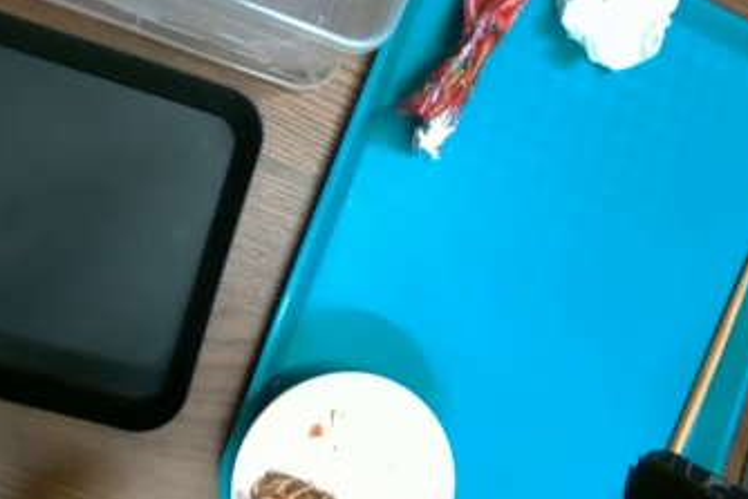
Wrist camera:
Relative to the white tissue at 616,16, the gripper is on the left.
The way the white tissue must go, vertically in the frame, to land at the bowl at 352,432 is down.
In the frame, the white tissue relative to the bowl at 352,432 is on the right.
